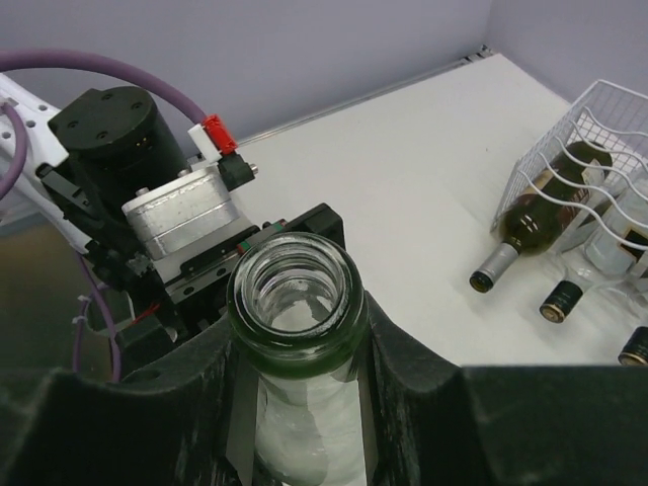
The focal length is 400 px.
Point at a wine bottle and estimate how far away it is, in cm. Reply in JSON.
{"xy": [603, 260], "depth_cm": 49.1}
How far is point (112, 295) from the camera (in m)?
0.582
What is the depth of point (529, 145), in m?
0.682
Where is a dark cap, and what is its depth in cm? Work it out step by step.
Pixel: (565, 296)
Opposite edges: (547, 319), (574, 284)
Apparent span = √((574 − 547)² + (319 − 284)²) = 44 px
True span ≈ 5.3 cm
Depth = focal length × true span ÷ apparent span = 400 × 5.3 ÷ 44 = 48.2 cm
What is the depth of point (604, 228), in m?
0.473
